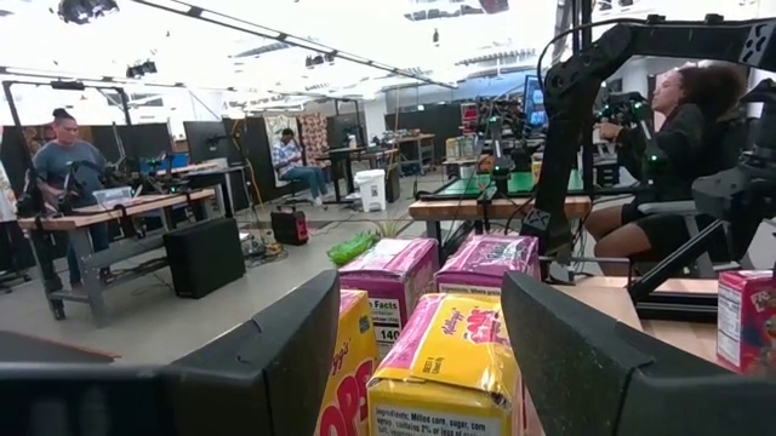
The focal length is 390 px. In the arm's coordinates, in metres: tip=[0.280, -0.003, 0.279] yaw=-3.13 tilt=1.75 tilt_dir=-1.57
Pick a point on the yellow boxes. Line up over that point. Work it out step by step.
Yellow boxes: pixel (455, 362)
Going straight down, the gripper lands at: (434, 383)
Gap right in the picture ≈ 0.007 m
Gap up in the picture ≈ 0.008 m
Picture right, in the arm's axes = (cos(yaw), sin(yaw)) = (cos(-3.13), sin(-3.13)) = (-1.000, -0.012)
Picture up, in the arm's axes = (-sin(yaw), cos(yaw)) = (0.012, -1.000)
Move = gap right × picture right + gap up × picture up = 0.007 × (-1.000, -0.012) + 0.008 × (0.012, -1.000) = (-0.007, -0.008) m
Goal = tip + move = (0.280, -0.003) + (-0.007, -0.008) = (0.273, -0.011) m
Length of the move = √((-0.007)² + (-0.008)²) = 0.011 m
Lined up before the move (within 0.02 m)? 0.011 < 0.02, so yes
